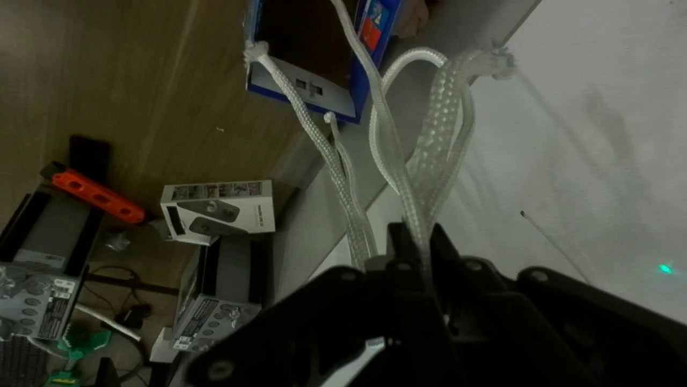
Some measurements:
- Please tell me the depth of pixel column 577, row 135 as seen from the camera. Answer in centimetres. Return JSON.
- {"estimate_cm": 37.0}
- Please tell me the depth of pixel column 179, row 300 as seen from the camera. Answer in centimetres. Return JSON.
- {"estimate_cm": 101.0}
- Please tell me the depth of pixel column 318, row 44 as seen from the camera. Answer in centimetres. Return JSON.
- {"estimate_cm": 70.7}
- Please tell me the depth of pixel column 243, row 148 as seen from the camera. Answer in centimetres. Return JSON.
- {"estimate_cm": 84.4}
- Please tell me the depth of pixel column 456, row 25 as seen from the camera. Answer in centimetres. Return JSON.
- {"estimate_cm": 60.9}
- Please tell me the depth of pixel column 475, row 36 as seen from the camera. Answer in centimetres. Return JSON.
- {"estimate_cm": 55.7}
